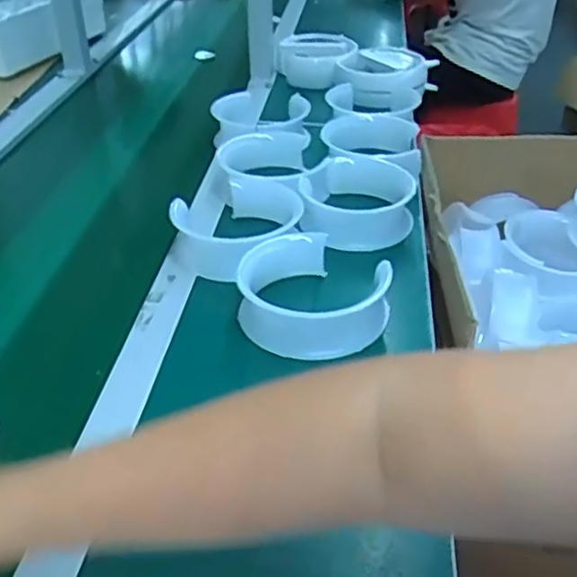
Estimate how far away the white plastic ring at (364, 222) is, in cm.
82.2
